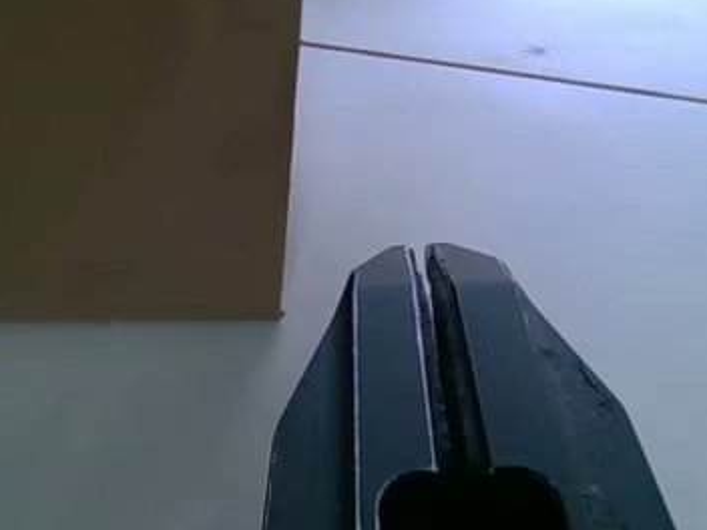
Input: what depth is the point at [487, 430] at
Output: The camera's distance to the point at [487, 430] comes out to 0.064 m.
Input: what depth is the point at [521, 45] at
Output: The camera's distance to the point at [521, 45] comes out to 0.299 m.
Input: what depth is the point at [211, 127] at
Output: The camera's distance to the point at [211, 127] comes out to 0.145 m.
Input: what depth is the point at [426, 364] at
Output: The camera's distance to the point at [426, 364] comes out to 0.072 m.
